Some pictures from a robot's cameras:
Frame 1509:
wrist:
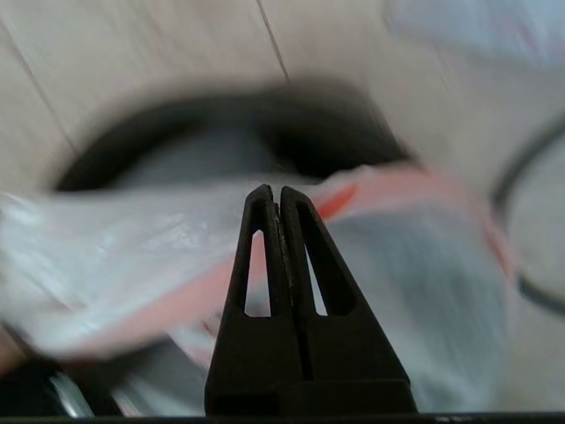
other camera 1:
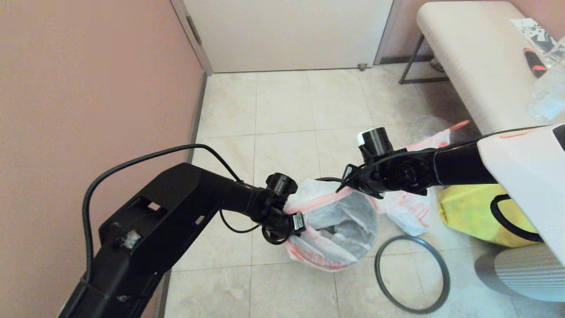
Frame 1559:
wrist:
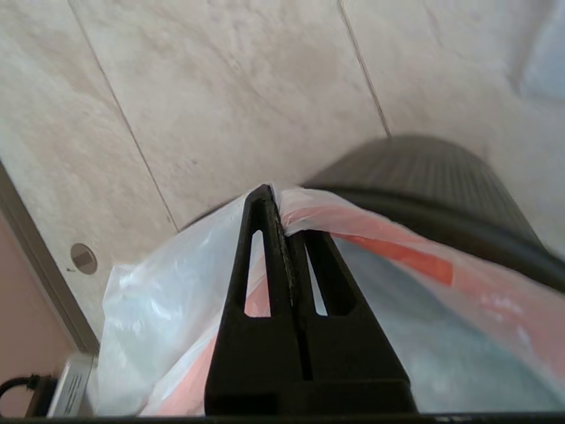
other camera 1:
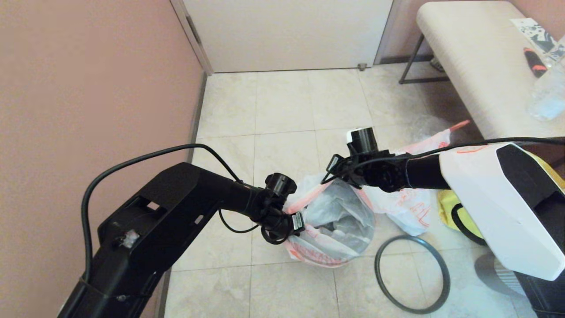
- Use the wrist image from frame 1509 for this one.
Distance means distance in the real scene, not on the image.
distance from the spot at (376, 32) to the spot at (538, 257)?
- Approx. 315 mm.
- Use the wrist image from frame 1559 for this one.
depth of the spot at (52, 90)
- Approx. 539 mm.
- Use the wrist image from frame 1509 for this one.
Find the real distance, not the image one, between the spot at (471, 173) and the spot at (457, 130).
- Approx. 52 mm.
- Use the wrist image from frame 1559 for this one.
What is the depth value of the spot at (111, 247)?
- Approx. 600 mm.
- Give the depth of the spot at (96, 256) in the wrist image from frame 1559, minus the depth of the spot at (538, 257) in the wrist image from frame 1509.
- 159 mm.
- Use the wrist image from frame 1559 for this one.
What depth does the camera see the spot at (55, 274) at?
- Approx. 670 mm.
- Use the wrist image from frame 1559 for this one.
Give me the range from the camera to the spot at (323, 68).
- Approx. 403 mm.
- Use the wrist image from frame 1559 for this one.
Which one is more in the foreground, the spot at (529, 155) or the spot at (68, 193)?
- The spot at (529, 155).
